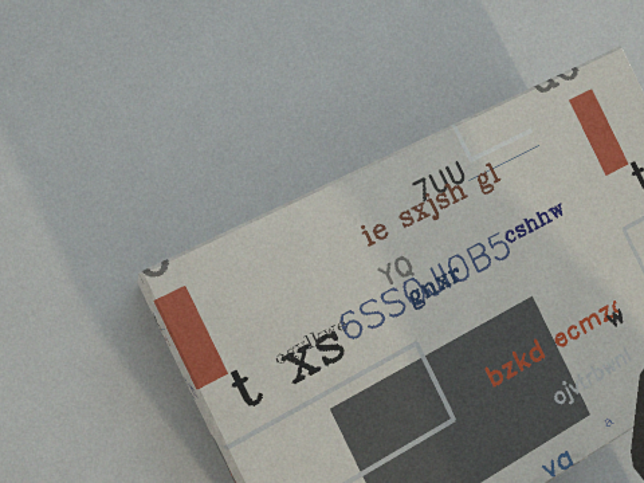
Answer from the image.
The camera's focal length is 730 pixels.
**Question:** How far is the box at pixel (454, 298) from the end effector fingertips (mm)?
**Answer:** The Euclidean distance from the gripper fingertips to the box is 75 millimetres.

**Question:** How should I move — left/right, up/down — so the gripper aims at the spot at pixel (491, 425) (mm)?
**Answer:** Centering the claw on the spot at pixel (491, 425) means moving it 45 millimetres to the right and 34 millimetres down.

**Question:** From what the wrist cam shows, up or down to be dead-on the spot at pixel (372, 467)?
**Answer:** For the fingers to point right at the spot at pixel (372, 467), the wrist-cam view says move down.

